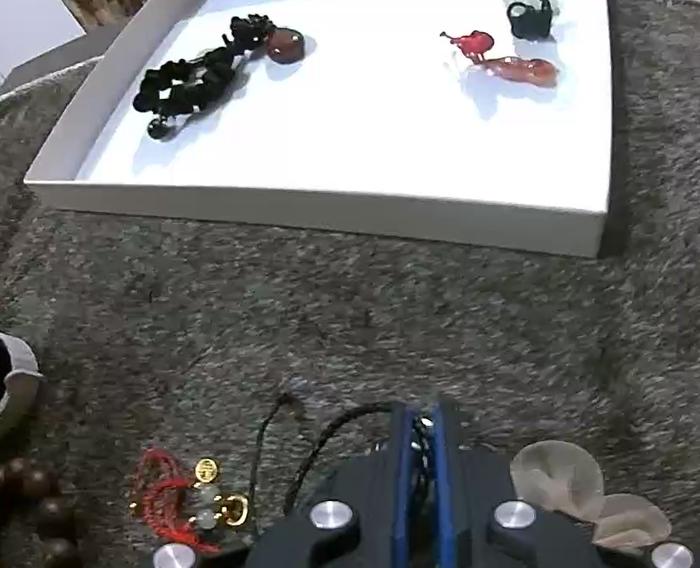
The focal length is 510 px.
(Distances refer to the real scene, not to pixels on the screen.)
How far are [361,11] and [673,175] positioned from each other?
21.5 centimetres

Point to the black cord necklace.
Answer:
(318, 441)

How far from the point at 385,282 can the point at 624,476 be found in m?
0.118

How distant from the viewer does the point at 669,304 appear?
0.537 feet

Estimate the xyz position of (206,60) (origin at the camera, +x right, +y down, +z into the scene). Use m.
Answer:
(-0.096, -0.142, 0.297)

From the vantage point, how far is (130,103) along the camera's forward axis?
331 millimetres

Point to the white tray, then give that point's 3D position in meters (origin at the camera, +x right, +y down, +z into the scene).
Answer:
[335, 209], at (-0.006, -0.030, 0.203)

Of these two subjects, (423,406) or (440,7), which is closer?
(423,406)

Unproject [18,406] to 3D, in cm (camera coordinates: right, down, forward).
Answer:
(-18.7, 6.6, 23.3)

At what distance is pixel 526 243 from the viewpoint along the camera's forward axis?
18.5cm

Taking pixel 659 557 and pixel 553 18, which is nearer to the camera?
pixel 659 557

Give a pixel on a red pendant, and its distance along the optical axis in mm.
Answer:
[513,64], 227 mm

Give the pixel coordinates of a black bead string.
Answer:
(195, 77)

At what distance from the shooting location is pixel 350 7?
11.86 inches

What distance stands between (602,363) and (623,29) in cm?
19.6

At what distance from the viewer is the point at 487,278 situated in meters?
0.192

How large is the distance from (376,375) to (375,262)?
4.9 centimetres

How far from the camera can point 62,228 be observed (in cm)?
29.6

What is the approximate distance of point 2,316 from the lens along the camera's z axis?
28.2cm

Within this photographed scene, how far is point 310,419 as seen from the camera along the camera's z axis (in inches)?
7.50

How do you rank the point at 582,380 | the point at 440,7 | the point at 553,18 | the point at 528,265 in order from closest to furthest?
the point at 582,380, the point at 528,265, the point at 553,18, the point at 440,7
